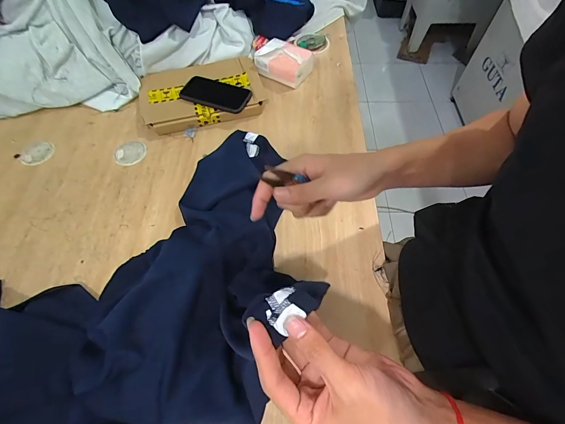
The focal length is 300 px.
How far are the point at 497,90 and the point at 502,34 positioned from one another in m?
0.268

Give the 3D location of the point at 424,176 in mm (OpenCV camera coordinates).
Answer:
(181, -46, 382)

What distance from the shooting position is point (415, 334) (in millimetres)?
370

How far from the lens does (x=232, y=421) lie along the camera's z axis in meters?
0.362

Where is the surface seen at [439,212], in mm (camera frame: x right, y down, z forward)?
(248, 0, 473)

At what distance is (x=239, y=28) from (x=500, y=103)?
1.371 metres

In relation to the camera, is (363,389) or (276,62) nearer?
(363,389)

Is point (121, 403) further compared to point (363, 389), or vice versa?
point (121, 403)

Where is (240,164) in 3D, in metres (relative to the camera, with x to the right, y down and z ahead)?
(-0.081, -0.093, 0.583)

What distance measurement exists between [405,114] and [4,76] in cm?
190.5

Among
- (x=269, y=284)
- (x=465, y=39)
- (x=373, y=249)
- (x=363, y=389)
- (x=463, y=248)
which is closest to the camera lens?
(x=363, y=389)

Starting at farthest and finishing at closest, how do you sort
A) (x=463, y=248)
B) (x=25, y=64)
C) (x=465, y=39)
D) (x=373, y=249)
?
(x=465, y=39) > (x=25, y=64) > (x=373, y=249) > (x=463, y=248)

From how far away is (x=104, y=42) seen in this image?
2.253ft

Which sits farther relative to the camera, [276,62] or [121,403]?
[276,62]

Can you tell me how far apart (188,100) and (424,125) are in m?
1.690

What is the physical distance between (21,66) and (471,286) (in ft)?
3.106

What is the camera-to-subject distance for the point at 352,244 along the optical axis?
51.9 centimetres

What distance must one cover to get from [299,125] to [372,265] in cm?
35.2

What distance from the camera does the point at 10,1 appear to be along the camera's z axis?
66.6cm

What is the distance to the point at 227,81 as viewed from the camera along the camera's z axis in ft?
2.336

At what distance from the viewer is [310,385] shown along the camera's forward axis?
10.61 inches

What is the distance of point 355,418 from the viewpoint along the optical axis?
22.3cm

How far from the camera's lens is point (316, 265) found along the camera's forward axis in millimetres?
503
